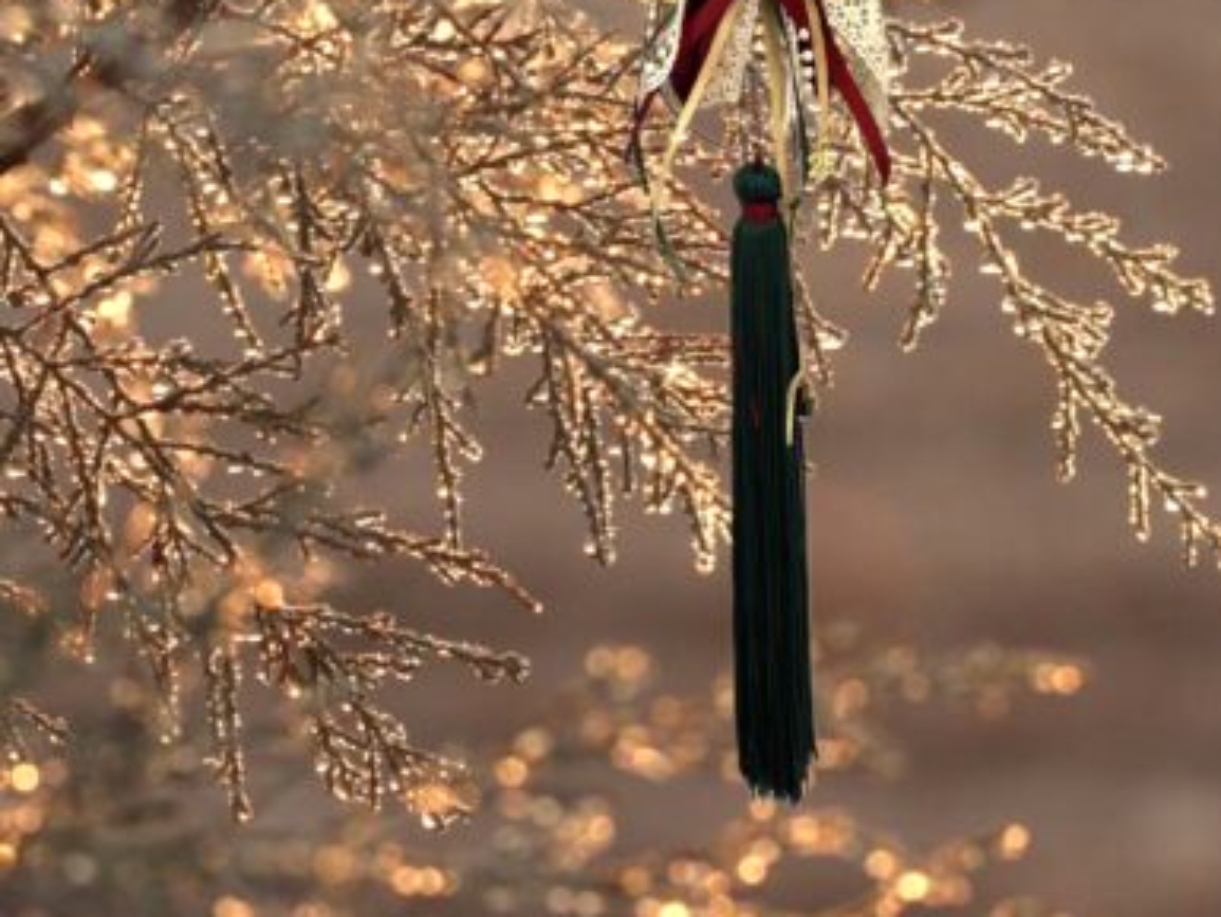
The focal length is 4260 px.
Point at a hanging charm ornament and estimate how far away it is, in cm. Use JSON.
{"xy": [813, 77], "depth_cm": 90.6}
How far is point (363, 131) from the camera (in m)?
0.907
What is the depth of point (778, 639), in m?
0.909
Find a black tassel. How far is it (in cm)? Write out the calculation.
Position in the image: (765, 502)
Edges: (759, 166), (778, 794)
Span in pixels = √((778 - 759)² + (794 - 166)²) = 628 px
True span ≈ 13.4 cm
Depth = focal length × true span / span in pixels = 4260 × 13.4 / 628 = 90.9 cm
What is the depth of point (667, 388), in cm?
103.6
